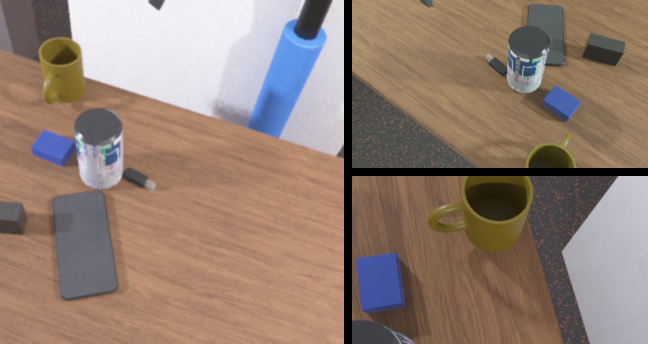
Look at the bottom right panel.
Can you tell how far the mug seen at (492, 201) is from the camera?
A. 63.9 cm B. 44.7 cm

B

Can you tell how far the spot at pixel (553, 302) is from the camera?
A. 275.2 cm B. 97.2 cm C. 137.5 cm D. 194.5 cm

C

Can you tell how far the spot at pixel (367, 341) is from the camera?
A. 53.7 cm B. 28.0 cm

B

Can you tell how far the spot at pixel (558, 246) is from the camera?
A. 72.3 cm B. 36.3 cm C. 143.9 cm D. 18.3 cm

C

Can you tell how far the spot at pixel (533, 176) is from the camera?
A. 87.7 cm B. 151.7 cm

B

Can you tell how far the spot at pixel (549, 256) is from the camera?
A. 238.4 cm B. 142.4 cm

B

